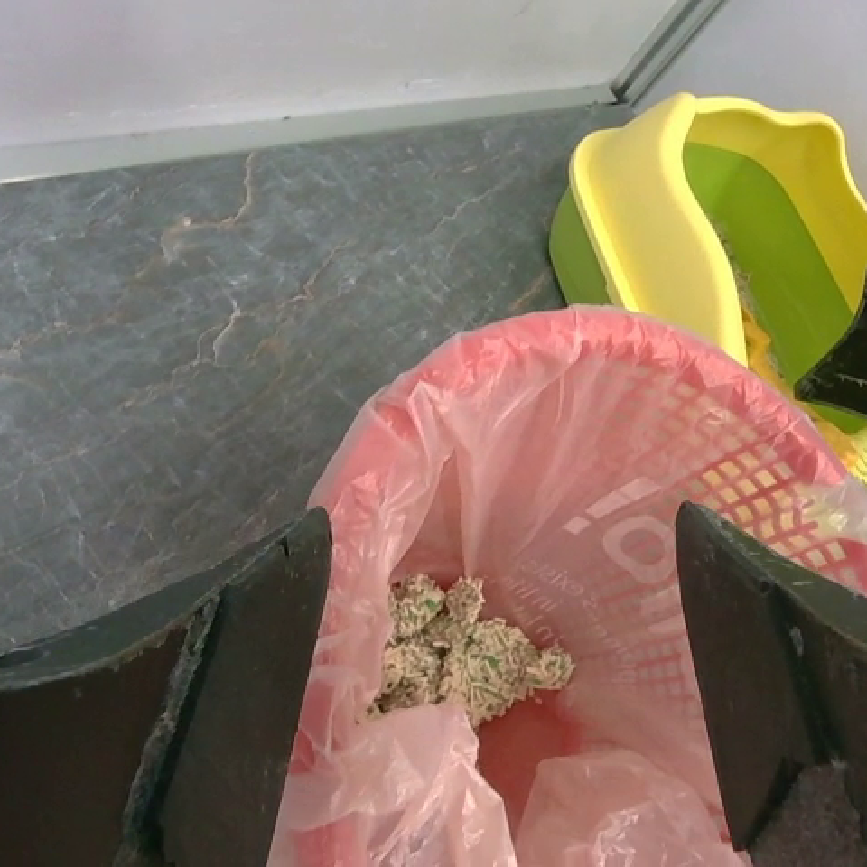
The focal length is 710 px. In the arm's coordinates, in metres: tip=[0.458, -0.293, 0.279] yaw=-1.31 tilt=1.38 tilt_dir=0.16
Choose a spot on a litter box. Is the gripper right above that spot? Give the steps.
Litter box: at (627, 233)
Going straight down, the gripper lands at: (265, 692)
Gap right in the picture ≈ 0.176 m
Gap up in the picture ≈ 0.292 m
Picture right, in the arm's axes = (cos(yaw), sin(yaw)) = (cos(-1.31), sin(-1.31)) = (0.258, -0.966)
Picture up, in the arm's axes = (-sin(yaw), cos(yaw)) = (0.966, 0.258)
Move = gap right · picture right + gap up · picture up = 0.176 · (0.258, -0.966) + 0.292 · (0.966, 0.258) = (0.327, -0.095) m
Goal = tip + move = (0.458, -0.293) + (0.327, -0.095) = (0.785, -0.388) m
Length of the move = √(0.327² + (-0.095)²) = 0.341 m
Lined up (within 0.02 m)? 0.341 ≥ 0.02, so no
